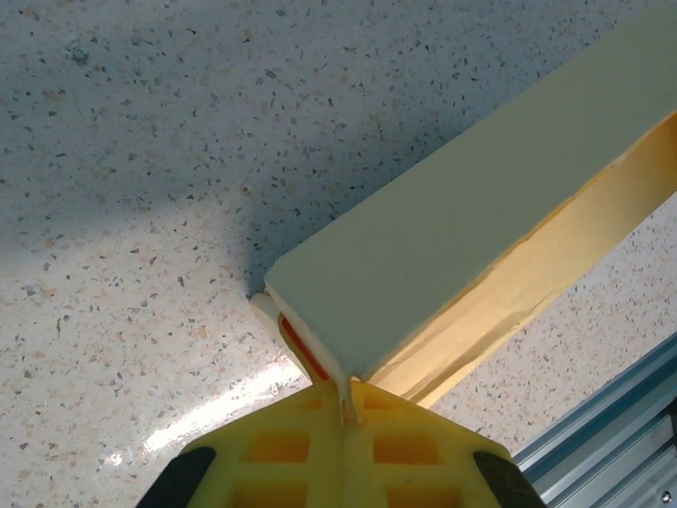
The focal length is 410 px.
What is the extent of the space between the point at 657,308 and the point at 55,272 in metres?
0.371

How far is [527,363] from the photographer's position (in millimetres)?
255

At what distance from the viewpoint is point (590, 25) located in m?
0.242

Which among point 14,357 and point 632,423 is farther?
point 632,423

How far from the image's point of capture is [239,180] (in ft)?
0.587

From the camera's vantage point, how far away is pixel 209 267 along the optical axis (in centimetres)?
17.9

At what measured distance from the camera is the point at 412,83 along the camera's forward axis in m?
0.204

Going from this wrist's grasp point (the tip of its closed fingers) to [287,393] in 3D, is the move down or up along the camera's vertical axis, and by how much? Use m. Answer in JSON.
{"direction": "down", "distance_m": 0.033}

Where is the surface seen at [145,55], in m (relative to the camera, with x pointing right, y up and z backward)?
(-0.076, 0.077, -0.160)

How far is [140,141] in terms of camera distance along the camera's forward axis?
16.3 centimetres

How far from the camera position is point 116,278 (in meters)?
0.166

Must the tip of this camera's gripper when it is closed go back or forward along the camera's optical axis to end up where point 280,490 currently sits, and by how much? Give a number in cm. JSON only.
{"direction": "back", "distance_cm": 3.4}

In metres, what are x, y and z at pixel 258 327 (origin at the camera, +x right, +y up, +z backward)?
(-0.037, -0.034, -0.190)

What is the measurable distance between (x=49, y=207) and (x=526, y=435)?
0.945 ft

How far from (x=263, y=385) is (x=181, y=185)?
9.8 cm

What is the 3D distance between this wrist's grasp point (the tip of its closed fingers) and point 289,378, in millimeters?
111

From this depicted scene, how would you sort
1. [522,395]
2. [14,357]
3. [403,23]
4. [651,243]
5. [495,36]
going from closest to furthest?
[14,357]
[403,23]
[495,36]
[522,395]
[651,243]

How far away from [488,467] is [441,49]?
0.665 feet

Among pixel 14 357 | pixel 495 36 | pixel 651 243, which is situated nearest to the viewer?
pixel 14 357

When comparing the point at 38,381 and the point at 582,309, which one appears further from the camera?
the point at 582,309

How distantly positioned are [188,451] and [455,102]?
20.5 centimetres

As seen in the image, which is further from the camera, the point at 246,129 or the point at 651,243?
the point at 651,243

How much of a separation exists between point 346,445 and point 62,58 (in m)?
0.168

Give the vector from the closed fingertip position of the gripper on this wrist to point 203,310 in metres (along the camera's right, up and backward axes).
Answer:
(-0.060, 0.009, -0.087)

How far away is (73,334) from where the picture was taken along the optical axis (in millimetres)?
162

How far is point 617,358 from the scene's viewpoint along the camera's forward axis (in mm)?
287

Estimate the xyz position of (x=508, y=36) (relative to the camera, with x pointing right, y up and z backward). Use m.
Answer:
(0.092, 0.118, -0.222)
